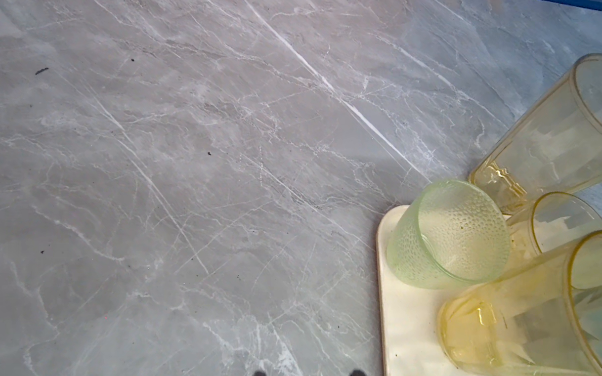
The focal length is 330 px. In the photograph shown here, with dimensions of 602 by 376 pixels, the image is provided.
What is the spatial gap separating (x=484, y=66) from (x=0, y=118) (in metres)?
0.530

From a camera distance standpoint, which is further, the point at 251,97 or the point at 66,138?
the point at 251,97

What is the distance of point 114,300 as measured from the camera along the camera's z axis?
0.832 ft

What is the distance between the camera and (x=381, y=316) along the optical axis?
0.271m

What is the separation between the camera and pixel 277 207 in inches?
12.08

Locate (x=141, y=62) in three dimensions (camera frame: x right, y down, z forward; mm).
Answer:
(-162, -118, 349)

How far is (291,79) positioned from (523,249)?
0.268 m

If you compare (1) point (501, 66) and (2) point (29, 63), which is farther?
(1) point (501, 66)

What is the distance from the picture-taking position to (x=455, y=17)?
470mm

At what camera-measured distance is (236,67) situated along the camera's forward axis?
14.41 inches

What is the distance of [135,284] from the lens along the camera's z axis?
0.261 m

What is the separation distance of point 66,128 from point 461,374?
0.395 meters

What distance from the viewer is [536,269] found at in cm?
18.3

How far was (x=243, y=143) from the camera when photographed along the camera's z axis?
0.329 metres

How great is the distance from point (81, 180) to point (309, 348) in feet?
0.757

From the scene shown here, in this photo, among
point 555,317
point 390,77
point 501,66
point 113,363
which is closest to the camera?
point 555,317

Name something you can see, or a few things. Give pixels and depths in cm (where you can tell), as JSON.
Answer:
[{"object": "tall yellow glass", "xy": [567, 142]}, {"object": "tray", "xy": [399, 373], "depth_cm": 26.0}]

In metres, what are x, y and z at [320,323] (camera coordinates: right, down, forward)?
(0.016, 0.105, 0.270)
